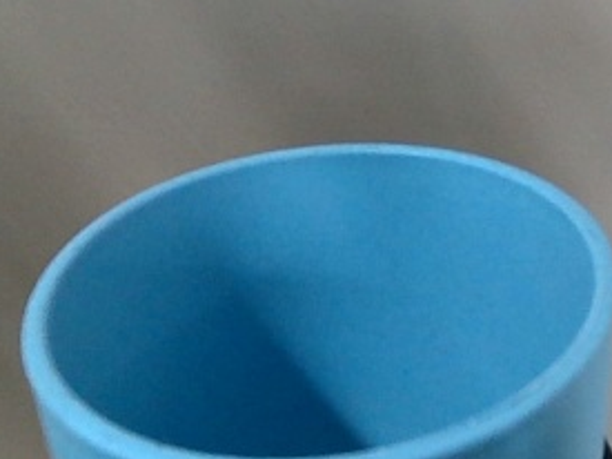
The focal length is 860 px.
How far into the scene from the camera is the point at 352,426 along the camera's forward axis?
16.3 centimetres

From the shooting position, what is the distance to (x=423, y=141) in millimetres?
265

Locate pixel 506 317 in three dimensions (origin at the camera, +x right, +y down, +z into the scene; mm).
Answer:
(32, 14, 136)

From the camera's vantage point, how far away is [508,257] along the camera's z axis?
13.2cm

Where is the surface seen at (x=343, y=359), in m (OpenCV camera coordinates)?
(0.007, 0.023, 0.156)

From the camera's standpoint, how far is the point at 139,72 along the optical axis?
0.29 meters

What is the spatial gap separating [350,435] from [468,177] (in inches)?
2.28

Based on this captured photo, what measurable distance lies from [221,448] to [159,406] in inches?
0.71

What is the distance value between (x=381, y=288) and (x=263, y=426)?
0.107 ft

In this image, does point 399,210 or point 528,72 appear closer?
point 399,210

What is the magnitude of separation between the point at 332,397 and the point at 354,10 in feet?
0.48

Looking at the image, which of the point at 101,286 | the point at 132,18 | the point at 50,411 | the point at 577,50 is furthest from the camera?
the point at 132,18

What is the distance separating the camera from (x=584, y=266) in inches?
4.52

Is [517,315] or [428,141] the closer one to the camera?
[517,315]

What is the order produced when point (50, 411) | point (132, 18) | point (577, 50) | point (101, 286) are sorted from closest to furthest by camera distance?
point (50, 411) < point (101, 286) < point (577, 50) < point (132, 18)

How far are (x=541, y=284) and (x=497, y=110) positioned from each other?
139mm

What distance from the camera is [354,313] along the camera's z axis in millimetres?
152

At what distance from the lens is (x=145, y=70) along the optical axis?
0.29 metres

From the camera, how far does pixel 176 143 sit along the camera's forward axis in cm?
29.2

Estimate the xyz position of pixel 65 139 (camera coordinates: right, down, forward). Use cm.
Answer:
(-8.1, -3.1, 30.5)

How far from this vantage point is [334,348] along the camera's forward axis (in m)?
0.15

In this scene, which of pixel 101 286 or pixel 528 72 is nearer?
pixel 101 286

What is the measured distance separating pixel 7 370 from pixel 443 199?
0.743ft
